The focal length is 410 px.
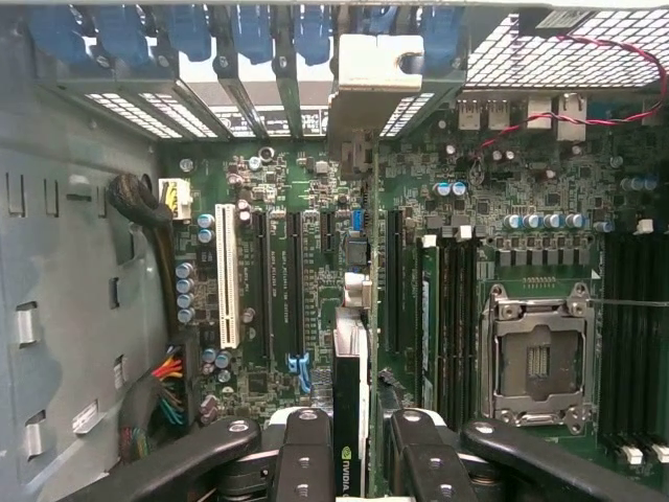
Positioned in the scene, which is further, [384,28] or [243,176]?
[243,176]

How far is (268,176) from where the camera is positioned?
0.251 meters

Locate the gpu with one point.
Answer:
[348,402]

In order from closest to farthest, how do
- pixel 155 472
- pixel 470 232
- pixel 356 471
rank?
pixel 155 472 < pixel 356 471 < pixel 470 232

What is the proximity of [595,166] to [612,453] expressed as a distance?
0.623 feet

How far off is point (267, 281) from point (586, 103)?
21.4 centimetres

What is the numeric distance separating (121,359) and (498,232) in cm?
22.6

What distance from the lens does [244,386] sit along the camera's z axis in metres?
0.260

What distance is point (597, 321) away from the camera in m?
0.267

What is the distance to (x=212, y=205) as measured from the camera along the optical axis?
0.822 ft

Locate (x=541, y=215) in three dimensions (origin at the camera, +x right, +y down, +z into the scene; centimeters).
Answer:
(13.2, -2.5, 26.0)

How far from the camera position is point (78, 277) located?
6.53 inches

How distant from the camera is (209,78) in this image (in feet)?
0.480

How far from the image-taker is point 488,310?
0.260 metres

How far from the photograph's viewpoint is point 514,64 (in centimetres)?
18.2

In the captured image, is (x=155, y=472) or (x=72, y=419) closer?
(x=155, y=472)

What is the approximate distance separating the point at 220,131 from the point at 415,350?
17.6cm

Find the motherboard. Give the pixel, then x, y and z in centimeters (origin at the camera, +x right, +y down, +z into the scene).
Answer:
[275, 315], at (-3.6, 3.7, 25.7)

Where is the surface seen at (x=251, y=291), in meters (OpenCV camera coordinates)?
(-0.051, 0.022, 0.254)
